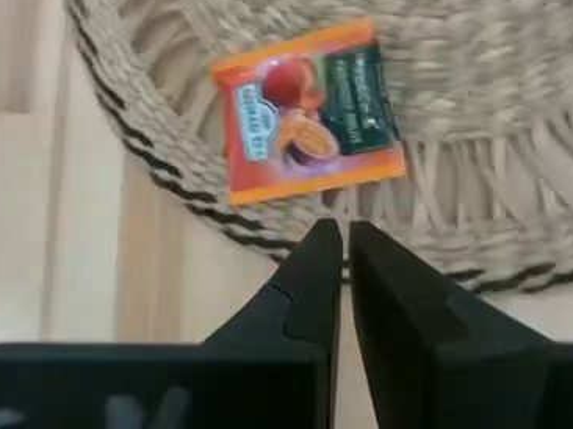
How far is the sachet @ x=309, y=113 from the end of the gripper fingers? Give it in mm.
110
